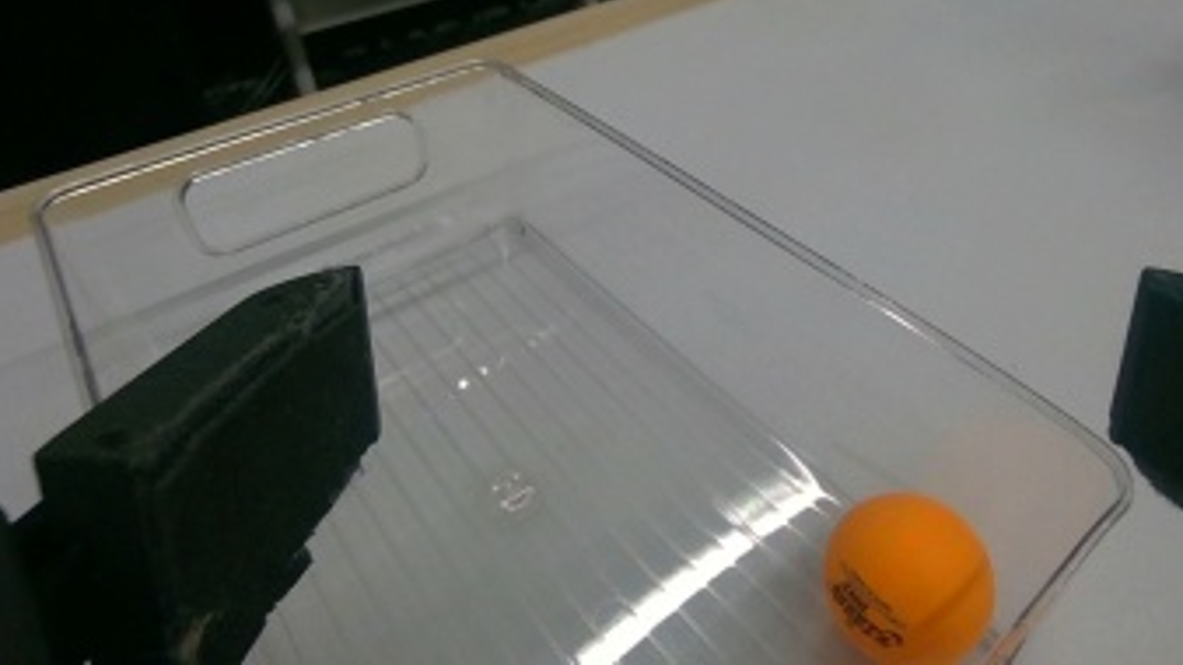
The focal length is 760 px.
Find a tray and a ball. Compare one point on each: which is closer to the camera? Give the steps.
Tray: at (617, 194), depth ≈ 36.5 cm
Ball: at (908, 572), depth ≈ 17.0 cm
Compare the depths: 17.0 < 36.5
Answer: ball
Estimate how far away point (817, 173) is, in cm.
38.1
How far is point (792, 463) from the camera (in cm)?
24.6
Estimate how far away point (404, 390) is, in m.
0.267
